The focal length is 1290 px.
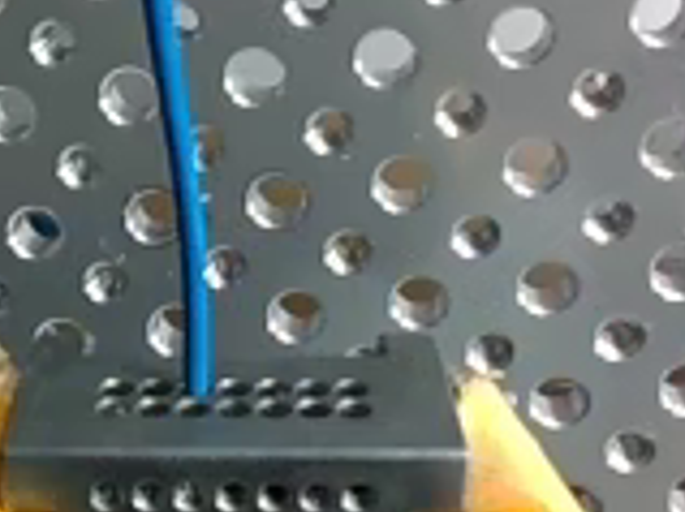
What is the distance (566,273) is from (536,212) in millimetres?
12

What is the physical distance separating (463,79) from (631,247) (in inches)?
1.47

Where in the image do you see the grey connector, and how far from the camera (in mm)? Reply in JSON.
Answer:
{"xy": [234, 432], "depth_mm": 117}

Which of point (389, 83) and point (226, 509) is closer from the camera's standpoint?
point (226, 509)

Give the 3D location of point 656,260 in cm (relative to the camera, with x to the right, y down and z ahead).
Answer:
(4.8, 0.1, 20.7)

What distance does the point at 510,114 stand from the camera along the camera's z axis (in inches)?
7.84

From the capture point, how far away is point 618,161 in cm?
20.1

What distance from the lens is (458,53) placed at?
19.6cm

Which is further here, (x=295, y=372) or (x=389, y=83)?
(x=389, y=83)

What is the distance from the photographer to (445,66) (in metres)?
0.197

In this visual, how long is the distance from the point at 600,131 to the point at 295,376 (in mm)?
91

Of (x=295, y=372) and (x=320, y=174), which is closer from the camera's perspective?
(x=295, y=372)

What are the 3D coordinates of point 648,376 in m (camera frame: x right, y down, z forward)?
(0.048, 0.019, 0.213)

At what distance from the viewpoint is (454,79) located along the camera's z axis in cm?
19.7

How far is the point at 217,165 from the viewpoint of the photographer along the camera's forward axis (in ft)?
0.666

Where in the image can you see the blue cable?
(165, 23)

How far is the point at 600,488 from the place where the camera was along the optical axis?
22.0cm

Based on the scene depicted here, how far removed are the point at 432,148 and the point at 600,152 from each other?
0.082 feet

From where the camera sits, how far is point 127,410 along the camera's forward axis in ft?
0.396
